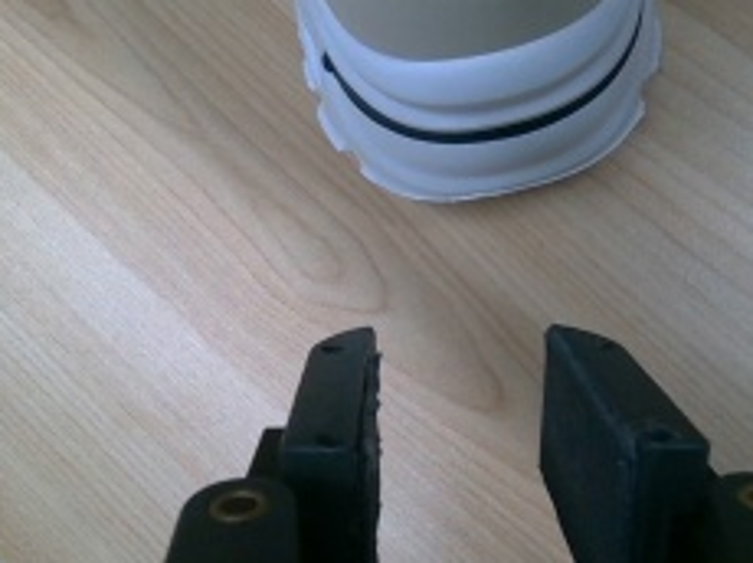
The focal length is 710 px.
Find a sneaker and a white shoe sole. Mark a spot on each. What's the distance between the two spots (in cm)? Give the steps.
Sneaker: at (482, 44), depth ≈ 12.5 cm
White shoe sole: at (473, 129), depth ≈ 14.0 cm
Gap across the image ≈ 1.1 cm
Depth gap = 14.0 − 12.5 = 1.5 cm
Total distance = √(gap across the image² + depth gap²) = √(1.1² + 1.5²) = 1.9 cm
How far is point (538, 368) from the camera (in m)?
0.169
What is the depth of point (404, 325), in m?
0.174
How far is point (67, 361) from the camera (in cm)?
18.6
